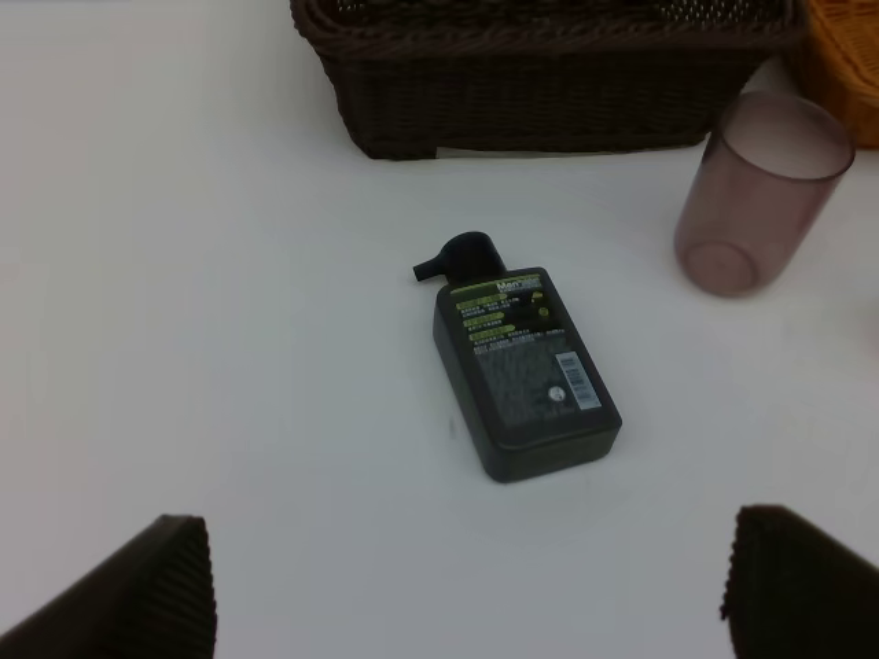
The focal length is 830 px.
left-right and up-down from the tool axis to the dark basket at (550, 98): Right 6 cm / up 1 cm.
fingertip-to-cup at (760, 191) lateral offset: Right 15 cm.
gripper approach offset of the dark basket at (550, 98): 41 cm.
TCP to the cup at (760, 191) along tool axis: 30 cm.
the flask at (522, 370) distance along gripper axis: 25 cm.
the flask at (522, 370) horizontal offset from tool tip: Right 3 cm.
